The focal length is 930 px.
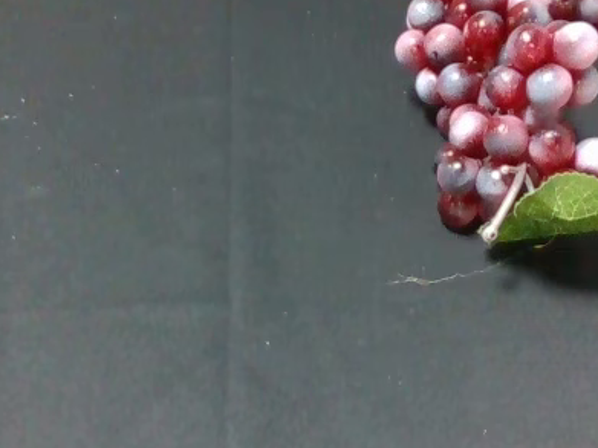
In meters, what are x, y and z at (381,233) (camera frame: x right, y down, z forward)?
(0.038, 0.004, 0.425)

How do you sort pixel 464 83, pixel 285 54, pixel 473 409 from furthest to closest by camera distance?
pixel 285 54 > pixel 464 83 > pixel 473 409

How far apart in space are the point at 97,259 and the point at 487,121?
7.15 inches

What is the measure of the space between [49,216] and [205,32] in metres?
0.132

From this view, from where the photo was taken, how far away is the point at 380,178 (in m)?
0.442

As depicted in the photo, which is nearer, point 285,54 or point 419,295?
point 419,295

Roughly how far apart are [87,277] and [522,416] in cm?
19.5

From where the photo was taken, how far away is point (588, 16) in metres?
0.463

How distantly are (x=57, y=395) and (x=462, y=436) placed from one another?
0.166m

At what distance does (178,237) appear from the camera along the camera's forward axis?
0.421 m

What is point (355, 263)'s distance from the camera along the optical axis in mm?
416

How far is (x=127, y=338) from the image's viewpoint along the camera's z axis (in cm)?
39.4

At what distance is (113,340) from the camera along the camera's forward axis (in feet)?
1.291

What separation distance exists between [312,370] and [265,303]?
0.038m

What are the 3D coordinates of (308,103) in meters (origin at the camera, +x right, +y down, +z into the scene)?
(0.005, -0.060, 0.465)

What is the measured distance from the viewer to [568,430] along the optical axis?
375 mm

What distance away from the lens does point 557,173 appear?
39.0cm

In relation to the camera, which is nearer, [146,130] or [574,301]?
[574,301]

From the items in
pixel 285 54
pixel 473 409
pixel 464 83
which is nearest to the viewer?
pixel 473 409

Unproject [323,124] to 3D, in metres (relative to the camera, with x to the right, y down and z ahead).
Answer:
(0.012, -0.049, 0.458)

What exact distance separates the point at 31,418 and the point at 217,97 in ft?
0.595

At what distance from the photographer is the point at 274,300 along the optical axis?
0.405m

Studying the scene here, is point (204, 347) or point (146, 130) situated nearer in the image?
point (204, 347)
